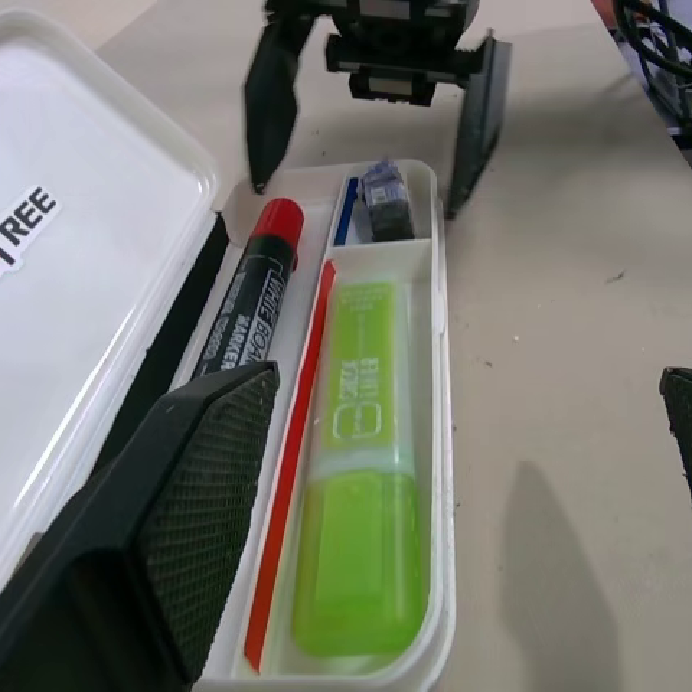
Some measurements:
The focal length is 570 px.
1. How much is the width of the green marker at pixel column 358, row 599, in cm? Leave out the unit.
3
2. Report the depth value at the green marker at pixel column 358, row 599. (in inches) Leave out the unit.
5
